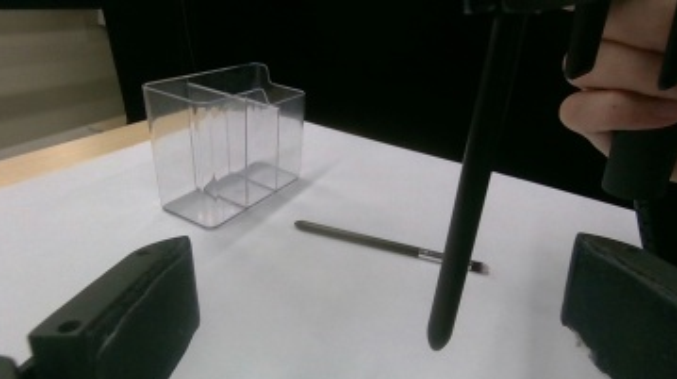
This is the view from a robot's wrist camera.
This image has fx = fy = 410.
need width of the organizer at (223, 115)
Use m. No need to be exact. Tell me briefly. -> Side to side, the width of the organizer at (223, 115) is about 0.13 m.
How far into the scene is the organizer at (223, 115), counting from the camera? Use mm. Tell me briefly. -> From where the picture was taken, the organizer at (223, 115) is about 285 mm away.
